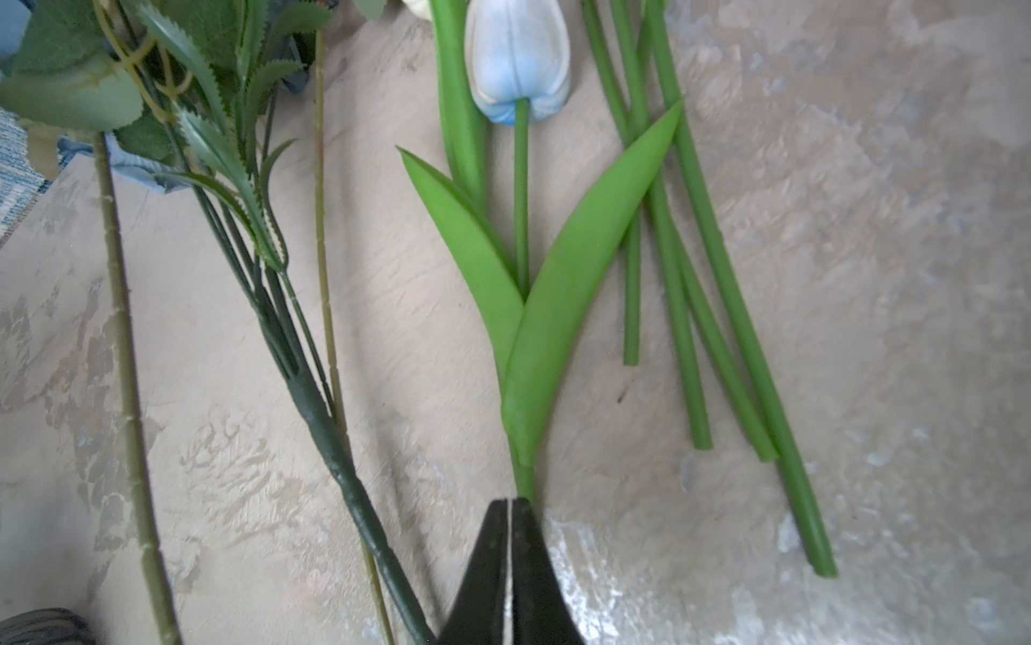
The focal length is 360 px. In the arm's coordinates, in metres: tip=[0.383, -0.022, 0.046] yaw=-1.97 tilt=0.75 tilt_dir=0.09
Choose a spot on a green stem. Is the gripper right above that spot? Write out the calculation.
Green stem: pixel (792, 468)
Spot straight below the gripper: (550, 495)
Offset right in the image ≈ 0.069 m
Offset up in the image ≈ 0.014 m
Image right, in the arm's axes = (cos(yaw), sin(yaw)) = (cos(-1.97), sin(-1.97)) = (-0.389, -0.921)
Image up, in the arm's axes = (-sin(yaw), cos(yaw)) = (0.921, -0.389)
Move = offset right · image right + offset up · image up = 0.069 · (-0.389, -0.921) + 0.014 · (0.921, -0.389) = (-0.014, -0.069) m
Goal = tip + move = (0.383, -0.022) + (-0.014, -0.069) = (0.369, -0.091) m
Length of the move = √((-0.014)² + (-0.069)²) = 0.070 m
Lined up (within 0.02 m)? 0.070 ≥ 0.02, so no
